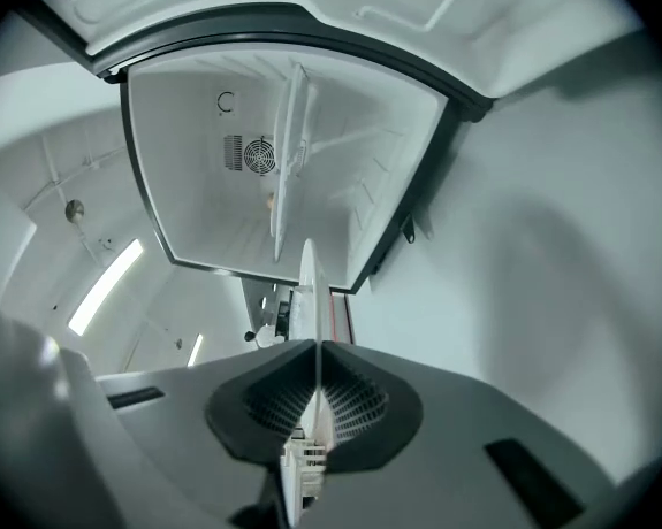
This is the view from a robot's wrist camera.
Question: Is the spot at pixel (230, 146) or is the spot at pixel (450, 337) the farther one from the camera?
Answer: The spot at pixel (230, 146)

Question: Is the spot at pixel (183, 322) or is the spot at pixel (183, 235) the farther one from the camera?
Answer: The spot at pixel (183, 322)

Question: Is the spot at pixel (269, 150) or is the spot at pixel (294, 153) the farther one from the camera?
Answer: The spot at pixel (269, 150)

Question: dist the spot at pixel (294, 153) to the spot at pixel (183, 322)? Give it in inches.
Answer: Approx. 175.3 inches

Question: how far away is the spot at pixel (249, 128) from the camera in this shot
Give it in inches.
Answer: Approx. 12.2 inches

